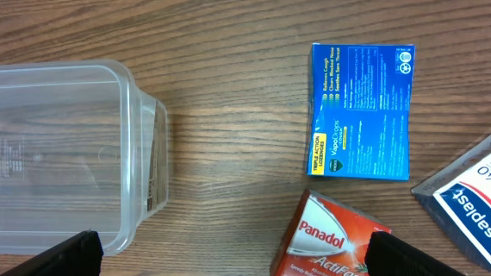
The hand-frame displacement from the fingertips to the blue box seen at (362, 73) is 4 inches to the right, 1 inch up and 6 inches forward.
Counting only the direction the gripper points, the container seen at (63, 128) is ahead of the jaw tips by 8 inches.
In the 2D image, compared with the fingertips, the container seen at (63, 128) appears higher.
